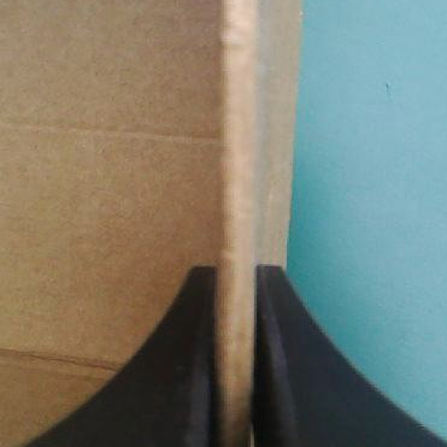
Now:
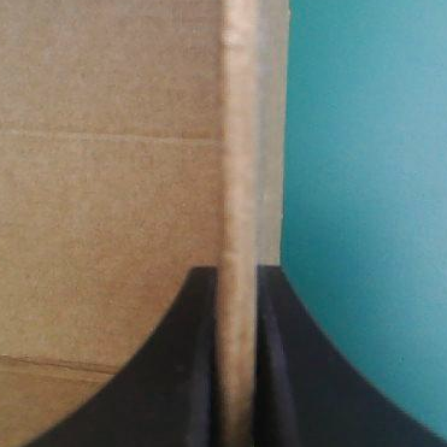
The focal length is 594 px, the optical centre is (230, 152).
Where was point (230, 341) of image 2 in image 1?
moved
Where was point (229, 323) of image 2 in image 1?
moved
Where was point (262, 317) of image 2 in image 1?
on the gripper
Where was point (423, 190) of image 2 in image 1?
[305, 106]
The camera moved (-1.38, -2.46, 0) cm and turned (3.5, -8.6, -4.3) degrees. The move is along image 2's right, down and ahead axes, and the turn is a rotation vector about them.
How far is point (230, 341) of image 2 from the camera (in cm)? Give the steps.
Same point in image 1: it moved, so can't triangulate
Depth by eye: about 9.1 cm
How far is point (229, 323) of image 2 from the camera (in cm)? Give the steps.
Same point in image 1: it moved, so can't triangulate
Depth by eye: about 9.2 cm
